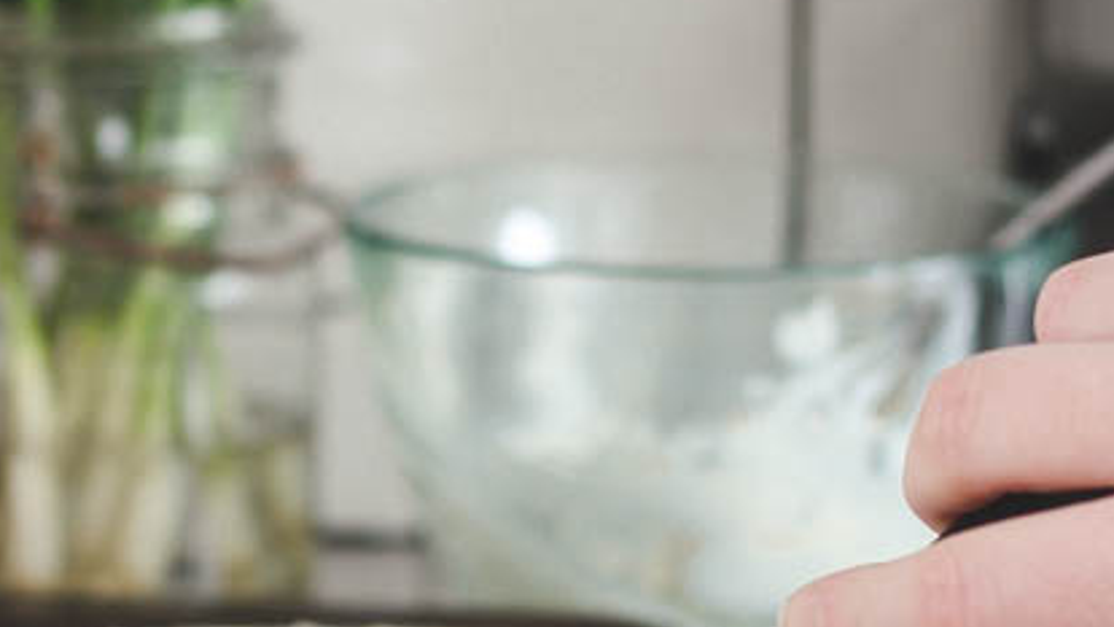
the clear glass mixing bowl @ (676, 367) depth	0.862 meters
